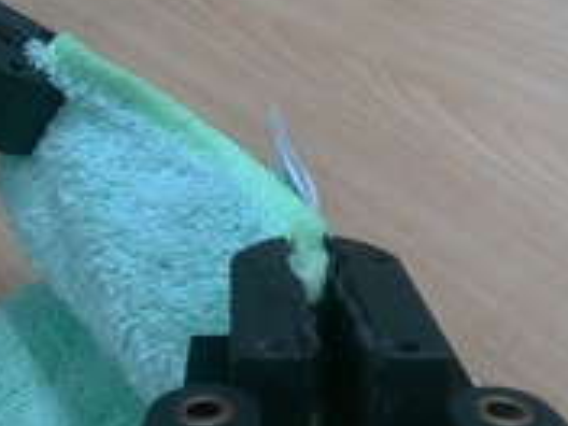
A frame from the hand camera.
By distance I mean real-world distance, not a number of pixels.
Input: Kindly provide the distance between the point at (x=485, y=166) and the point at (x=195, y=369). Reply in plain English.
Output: From the point at (x=485, y=166) to the point at (x=195, y=369) it is 0.186 m.
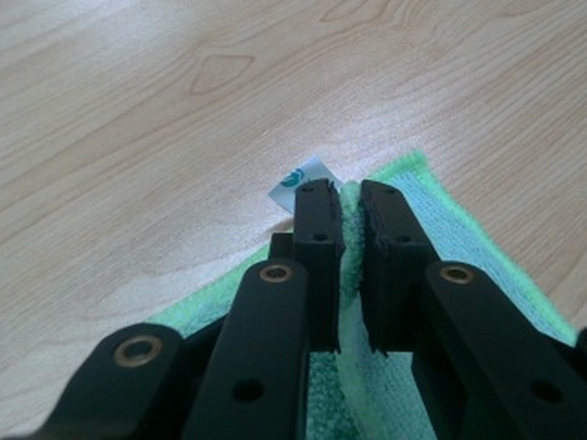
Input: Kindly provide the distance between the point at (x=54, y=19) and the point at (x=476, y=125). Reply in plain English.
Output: From the point at (x=54, y=19) to the point at (x=476, y=125) it is 0.184 m.
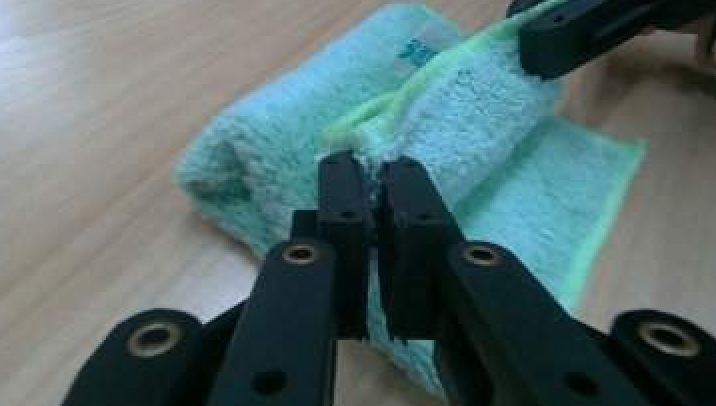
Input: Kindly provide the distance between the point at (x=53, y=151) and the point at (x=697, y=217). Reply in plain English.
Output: From the point at (x=53, y=151) to the point at (x=697, y=217) it is 0.250 m.
